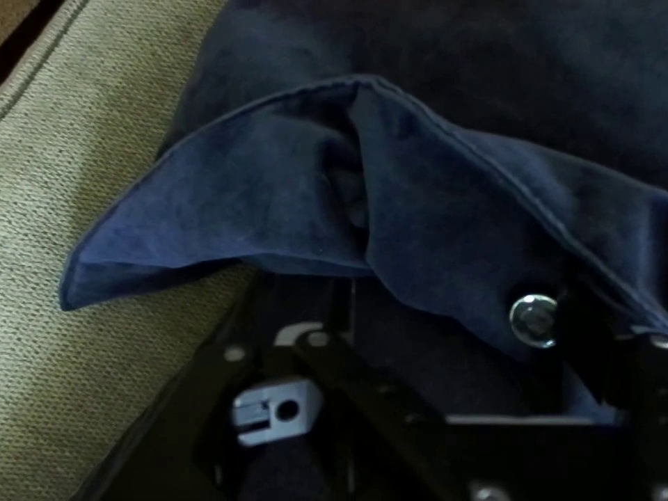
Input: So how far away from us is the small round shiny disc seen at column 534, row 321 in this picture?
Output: The small round shiny disc seen at column 534, row 321 sits 17.2 centimetres from the camera.
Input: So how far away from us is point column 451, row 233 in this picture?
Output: Point column 451, row 233 sits 17.8 centimetres from the camera.
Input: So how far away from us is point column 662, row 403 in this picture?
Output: Point column 662, row 403 sits 8.9 centimetres from the camera.
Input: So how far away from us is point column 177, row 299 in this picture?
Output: Point column 177, row 299 sits 28.9 centimetres from the camera.
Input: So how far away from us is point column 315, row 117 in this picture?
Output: Point column 315, row 117 sits 20.3 centimetres from the camera.
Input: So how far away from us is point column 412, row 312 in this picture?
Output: Point column 412, row 312 sits 20.4 centimetres from the camera.
